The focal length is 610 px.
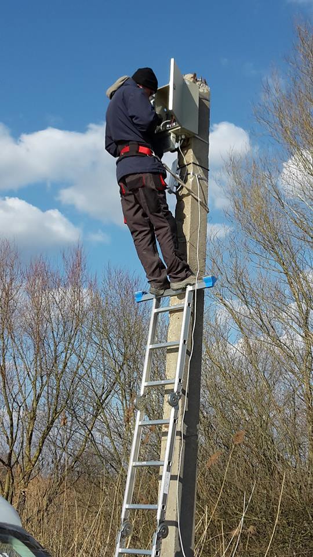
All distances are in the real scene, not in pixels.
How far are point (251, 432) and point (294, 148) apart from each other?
4829mm

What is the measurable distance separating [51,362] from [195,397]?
1186cm

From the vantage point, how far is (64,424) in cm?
544

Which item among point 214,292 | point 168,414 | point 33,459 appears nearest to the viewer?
point 168,414

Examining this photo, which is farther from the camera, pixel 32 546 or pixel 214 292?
pixel 214 292

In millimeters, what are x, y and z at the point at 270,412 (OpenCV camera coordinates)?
(1642, 1935, 8734)

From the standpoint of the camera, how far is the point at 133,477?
3730 millimetres

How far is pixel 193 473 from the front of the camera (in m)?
3.71

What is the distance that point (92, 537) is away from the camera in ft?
19.1

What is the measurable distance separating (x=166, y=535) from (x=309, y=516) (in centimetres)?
467

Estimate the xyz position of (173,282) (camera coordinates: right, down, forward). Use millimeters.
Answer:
(113, 29, 4000)

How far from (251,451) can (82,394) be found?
734 cm

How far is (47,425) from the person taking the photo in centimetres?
1464

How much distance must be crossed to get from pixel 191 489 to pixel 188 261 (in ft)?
4.81

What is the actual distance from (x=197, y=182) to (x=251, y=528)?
9.12 feet

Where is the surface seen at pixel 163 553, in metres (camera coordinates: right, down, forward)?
(0.04, 1.56, 3.43)

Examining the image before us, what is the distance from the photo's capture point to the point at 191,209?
426 centimetres

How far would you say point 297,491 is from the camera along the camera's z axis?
24.3ft

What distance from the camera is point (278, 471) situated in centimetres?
785

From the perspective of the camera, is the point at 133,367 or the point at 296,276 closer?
the point at 296,276

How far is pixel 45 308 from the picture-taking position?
1566cm

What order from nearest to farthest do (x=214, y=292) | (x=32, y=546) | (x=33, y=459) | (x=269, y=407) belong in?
1. (x=32, y=546)
2. (x=269, y=407)
3. (x=214, y=292)
4. (x=33, y=459)

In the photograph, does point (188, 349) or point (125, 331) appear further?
point (125, 331)
